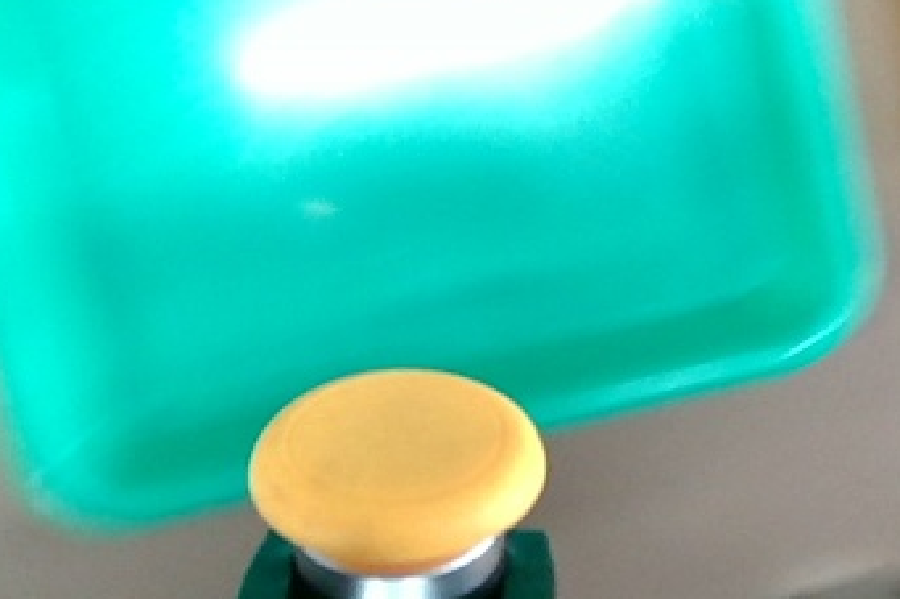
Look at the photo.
Input: How wide is the yellow-capped button where the fingers would close on it? Answer in a sentence.
Output: For the yellow-capped button, the width is 3.9 centimeters.
Input: How far back from the lens is the yellow-capped button? Answer in a sentence.
Output: The yellow-capped button is at a depth of 13.1 centimeters.
